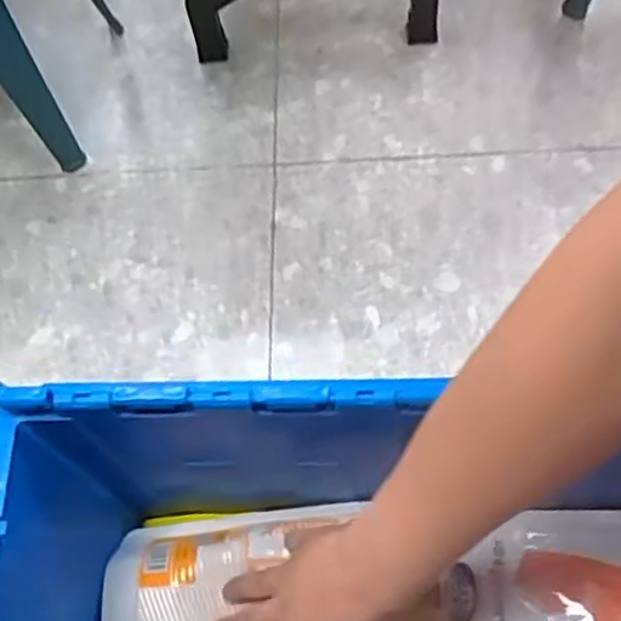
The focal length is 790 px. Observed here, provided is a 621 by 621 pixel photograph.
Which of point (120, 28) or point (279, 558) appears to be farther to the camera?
point (120, 28)

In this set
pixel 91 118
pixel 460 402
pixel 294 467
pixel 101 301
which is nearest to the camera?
pixel 460 402

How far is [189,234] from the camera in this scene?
4.786ft

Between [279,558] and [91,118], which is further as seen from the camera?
[91,118]

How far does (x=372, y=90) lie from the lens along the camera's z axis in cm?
152.4

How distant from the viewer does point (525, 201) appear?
1.391 m

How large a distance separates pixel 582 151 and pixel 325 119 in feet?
1.501

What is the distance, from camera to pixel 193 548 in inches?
24.85

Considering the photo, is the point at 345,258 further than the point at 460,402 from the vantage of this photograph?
Yes

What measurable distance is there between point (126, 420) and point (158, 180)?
1041 millimetres

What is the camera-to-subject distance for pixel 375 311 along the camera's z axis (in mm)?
1342

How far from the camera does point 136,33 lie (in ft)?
5.288

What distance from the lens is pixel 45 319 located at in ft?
4.573

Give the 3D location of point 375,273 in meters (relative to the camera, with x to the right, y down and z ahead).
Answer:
(0.112, -0.057, 1.387)

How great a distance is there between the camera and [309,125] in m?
1.516

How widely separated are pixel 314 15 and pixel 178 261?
581 mm

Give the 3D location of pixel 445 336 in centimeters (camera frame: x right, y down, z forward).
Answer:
(21.9, 4.6, 128.3)

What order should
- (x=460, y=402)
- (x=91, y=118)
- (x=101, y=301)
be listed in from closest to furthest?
1. (x=460, y=402)
2. (x=101, y=301)
3. (x=91, y=118)

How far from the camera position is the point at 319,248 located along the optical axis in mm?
1413

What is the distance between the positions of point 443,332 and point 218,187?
49.7cm

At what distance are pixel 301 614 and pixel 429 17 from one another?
126.5cm

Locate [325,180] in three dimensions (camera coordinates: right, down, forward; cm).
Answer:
(2.8, -22.2, 145.9)

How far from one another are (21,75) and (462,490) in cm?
128.9
